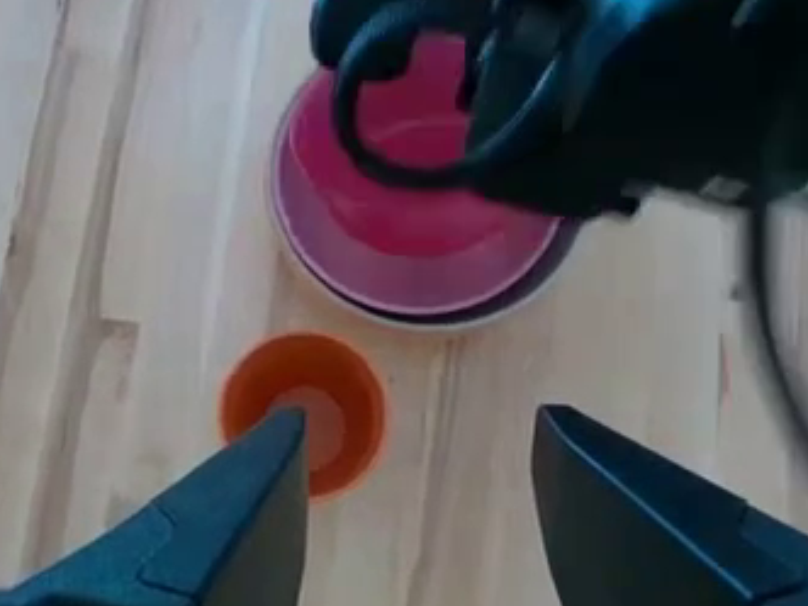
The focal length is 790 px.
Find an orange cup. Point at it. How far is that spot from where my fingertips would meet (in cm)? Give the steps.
Where the fingertips would meet: at (409, 451), depth ≈ 11.0 cm
Orange cup: at (305, 373), depth ≈ 39.9 cm
Forward = object depth - fingertip depth = 39.9 - 11.0 = 28.9 cm
Right of the fingertips ≈ -2.6 cm
Down from the fingertips ≈ 1.1 cm
Distance = √(forward² + right² + down²) = √(28.9² + (-2.6)² + 1.1²) = 29.0 cm
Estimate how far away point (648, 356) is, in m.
0.48
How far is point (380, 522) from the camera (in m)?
0.45
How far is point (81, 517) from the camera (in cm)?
44.6
